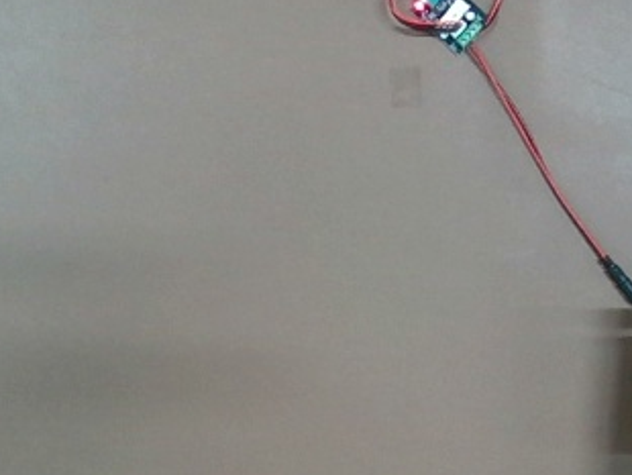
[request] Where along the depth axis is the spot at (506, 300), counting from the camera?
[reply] 60.6 cm, roughly.
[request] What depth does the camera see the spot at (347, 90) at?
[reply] I'd say 59.5 cm.
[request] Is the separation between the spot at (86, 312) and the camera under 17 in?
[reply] no
